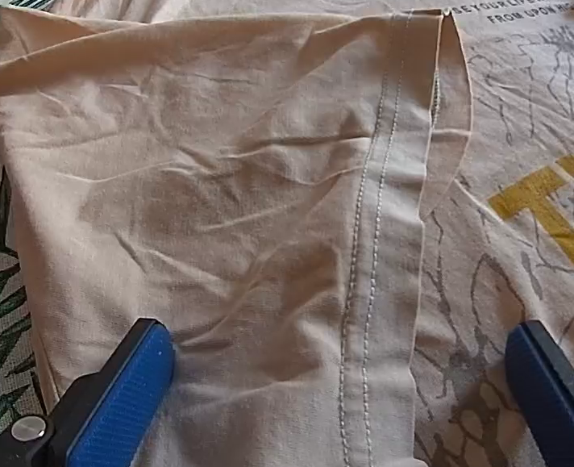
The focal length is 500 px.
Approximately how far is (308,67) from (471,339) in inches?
4.24

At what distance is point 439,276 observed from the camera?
12.3 cm

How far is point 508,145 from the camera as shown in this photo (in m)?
0.148

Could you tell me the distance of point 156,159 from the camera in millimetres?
153

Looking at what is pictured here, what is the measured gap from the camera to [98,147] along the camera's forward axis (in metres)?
0.159

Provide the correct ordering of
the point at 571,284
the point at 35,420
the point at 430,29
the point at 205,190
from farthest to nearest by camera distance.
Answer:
1. the point at 430,29
2. the point at 205,190
3. the point at 571,284
4. the point at 35,420

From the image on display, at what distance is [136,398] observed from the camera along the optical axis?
94 mm

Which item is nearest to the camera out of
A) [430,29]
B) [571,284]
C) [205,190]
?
[571,284]

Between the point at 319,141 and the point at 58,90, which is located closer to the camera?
the point at 319,141

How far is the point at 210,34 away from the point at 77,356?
0.418ft

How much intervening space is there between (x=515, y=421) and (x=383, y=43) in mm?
131

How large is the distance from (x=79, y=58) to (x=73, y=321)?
0.113 metres

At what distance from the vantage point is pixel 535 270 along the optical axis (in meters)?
0.121

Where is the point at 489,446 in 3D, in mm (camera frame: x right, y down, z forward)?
(44, 49, 98)

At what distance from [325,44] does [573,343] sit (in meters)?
0.129

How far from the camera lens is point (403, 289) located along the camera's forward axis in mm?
116

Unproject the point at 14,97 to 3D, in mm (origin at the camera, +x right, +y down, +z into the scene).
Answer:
(-111, -52, 175)

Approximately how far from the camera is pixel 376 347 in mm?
108

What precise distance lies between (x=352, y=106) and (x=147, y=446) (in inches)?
4.61

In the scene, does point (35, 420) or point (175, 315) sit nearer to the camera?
point (35, 420)

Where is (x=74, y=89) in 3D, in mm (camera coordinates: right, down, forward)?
(-83, -54, 175)

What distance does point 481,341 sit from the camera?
0.112 meters

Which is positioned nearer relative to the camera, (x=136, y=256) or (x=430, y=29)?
(x=136, y=256)
